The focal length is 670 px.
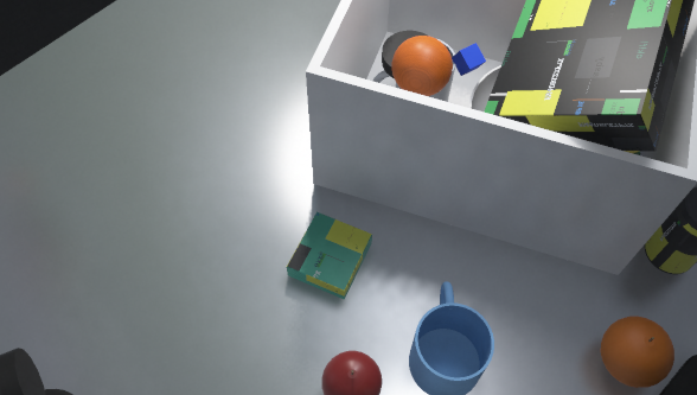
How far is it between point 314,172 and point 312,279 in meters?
0.143

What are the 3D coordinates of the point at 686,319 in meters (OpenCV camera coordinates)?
(0.405, 0.146, 0.791)

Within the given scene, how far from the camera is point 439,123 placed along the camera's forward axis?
69.0 centimetres

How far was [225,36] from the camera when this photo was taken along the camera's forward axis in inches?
39.78

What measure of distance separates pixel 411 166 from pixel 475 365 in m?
0.236

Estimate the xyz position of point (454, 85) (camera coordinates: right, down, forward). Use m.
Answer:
(0.153, -0.161, 0.964)

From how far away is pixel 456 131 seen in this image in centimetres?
69.0

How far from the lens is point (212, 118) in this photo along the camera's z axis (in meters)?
0.934

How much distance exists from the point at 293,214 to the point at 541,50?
36.0 centimetres

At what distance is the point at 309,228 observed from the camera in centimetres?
81.9

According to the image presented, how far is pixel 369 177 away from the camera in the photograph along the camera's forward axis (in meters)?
0.822

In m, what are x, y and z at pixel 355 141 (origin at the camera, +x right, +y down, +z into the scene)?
(0.008, -0.064, 0.768)

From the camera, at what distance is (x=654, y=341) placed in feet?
2.311

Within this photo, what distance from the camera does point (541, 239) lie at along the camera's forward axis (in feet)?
2.653

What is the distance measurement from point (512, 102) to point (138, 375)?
50.0cm

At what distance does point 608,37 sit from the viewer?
66.7cm
